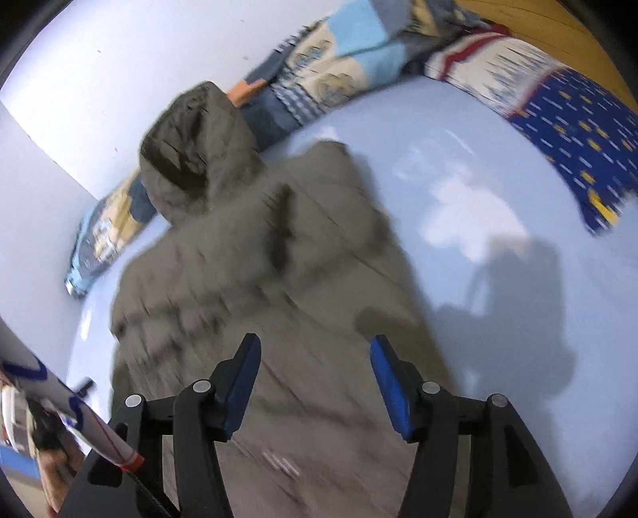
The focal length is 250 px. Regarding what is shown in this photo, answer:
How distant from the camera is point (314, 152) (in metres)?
0.288

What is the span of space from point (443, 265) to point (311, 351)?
0.479 feet

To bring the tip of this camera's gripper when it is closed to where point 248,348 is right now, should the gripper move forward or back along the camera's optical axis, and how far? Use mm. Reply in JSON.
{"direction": "back", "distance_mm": 30}

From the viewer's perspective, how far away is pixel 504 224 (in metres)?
0.197

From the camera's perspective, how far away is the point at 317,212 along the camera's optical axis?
24.2cm

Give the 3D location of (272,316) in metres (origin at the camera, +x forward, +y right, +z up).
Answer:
(0.228, -0.041, -0.041)

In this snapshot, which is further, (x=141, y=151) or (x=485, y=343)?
(x=141, y=151)

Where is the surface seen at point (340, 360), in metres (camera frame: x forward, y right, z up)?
(0.181, 0.019, -0.067)

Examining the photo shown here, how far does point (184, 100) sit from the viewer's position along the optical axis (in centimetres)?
36.2

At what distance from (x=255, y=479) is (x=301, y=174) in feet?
1.068

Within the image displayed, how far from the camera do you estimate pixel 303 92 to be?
1.356 feet

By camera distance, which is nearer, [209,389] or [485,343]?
[209,389]

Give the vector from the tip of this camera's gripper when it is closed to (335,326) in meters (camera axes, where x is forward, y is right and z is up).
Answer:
(0.069, 0.015, -0.006)

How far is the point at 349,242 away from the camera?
226 millimetres

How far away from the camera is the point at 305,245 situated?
0.236 meters

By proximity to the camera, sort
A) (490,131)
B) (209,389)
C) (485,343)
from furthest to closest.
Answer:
1. (490,131)
2. (485,343)
3. (209,389)

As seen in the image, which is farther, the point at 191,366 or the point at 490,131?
the point at 490,131

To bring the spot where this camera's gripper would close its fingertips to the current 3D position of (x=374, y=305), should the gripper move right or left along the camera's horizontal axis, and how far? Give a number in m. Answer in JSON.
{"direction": "right", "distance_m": 0.046}

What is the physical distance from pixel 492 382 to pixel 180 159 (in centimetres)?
61.9

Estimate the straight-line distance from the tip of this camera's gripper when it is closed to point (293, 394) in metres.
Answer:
0.083

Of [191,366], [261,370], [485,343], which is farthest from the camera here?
[191,366]

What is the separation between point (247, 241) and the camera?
8.96 inches

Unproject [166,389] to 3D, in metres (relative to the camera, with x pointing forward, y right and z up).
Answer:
(0.239, -0.187, -0.144)

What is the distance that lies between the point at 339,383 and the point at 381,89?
597 millimetres

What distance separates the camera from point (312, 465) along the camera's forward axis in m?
0.144

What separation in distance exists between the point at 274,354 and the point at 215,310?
85mm

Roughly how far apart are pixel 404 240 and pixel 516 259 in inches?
4.82
